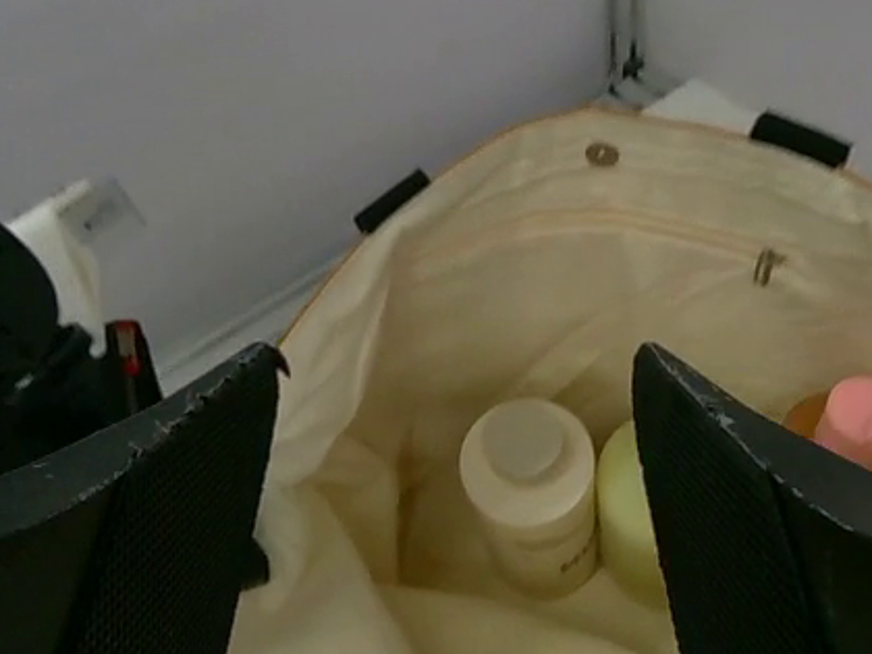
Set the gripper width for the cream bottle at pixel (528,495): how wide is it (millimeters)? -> 65
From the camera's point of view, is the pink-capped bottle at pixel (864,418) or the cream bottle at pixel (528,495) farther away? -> cream bottle
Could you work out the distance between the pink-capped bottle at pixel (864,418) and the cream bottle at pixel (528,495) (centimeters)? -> 15.8
